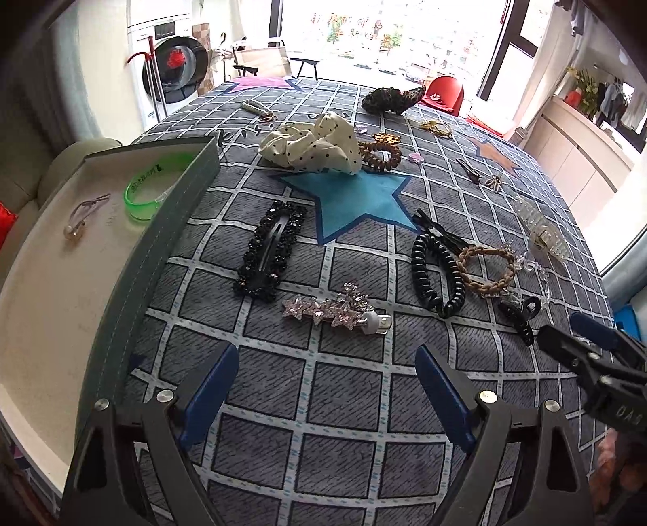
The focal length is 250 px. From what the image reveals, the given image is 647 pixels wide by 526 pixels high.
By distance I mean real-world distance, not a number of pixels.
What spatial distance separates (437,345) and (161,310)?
17.2 cm

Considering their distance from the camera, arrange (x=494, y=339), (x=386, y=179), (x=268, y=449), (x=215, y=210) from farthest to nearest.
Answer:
(x=386, y=179) → (x=215, y=210) → (x=494, y=339) → (x=268, y=449)

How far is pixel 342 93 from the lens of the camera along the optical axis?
1.257ft

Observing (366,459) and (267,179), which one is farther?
(267,179)

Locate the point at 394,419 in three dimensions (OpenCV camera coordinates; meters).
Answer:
(0.037, 0.076, 0.115)

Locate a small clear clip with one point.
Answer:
(81,214)

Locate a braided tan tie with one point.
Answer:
[485,271]

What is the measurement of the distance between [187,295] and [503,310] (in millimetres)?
224

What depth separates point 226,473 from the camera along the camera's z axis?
0.292ft

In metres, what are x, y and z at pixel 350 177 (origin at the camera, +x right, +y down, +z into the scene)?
(0.023, -0.092, 0.217)

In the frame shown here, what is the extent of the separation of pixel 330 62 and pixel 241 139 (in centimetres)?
199.4

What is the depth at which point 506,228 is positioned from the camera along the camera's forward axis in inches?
8.56

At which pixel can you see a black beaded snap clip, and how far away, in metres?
(269, 251), 0.157 metres

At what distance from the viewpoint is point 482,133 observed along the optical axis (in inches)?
15.79

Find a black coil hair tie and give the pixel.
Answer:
(436, 275)

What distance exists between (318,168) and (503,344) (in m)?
0.200

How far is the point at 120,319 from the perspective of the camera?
0.101m

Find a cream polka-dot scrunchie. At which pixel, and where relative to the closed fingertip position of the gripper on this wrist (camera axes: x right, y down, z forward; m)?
[311,145], offset (-0.011, -0.137, 0.046)

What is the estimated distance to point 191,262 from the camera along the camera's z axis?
149 millimetres

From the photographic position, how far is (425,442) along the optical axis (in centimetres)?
10.8

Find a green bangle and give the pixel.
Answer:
[149, 194]

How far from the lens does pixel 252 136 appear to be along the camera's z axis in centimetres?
24.7
